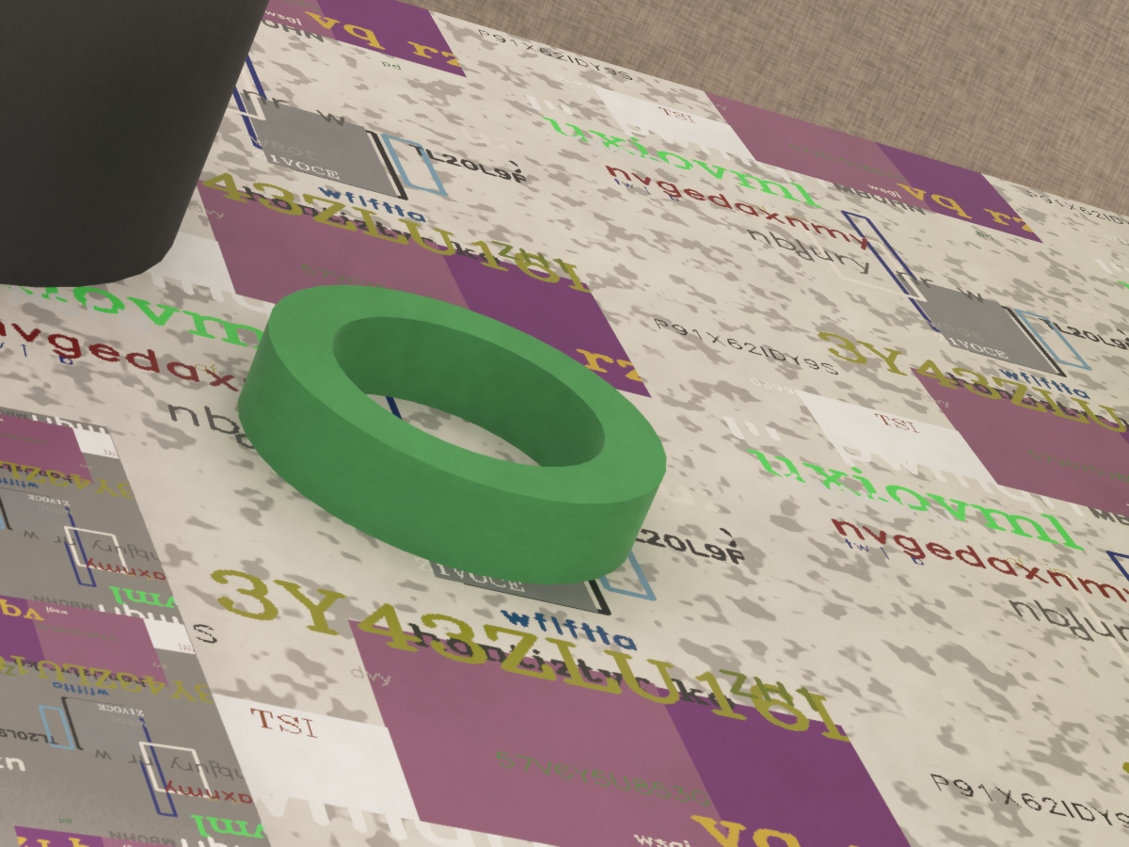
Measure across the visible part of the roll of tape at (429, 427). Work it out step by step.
Real size ~ 10.7 cm
Opposite edges: (253, 361), (647, 510)
Size in pixels = sqrt((647 - 253)**2 + (510 - 361)**2) = 421 px
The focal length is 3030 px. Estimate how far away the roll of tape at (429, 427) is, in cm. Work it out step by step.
Depth = focal length * real size / size in pixels = 3030 * 10.7 / 421 = 77.0 cm
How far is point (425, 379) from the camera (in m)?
0.83
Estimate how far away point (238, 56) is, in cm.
82.3
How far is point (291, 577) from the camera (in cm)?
71.1
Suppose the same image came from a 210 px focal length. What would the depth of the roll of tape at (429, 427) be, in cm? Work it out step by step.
Depth = focal length * real size / size in pixels = 210 * 10.7 / 421 = 5.3 cm
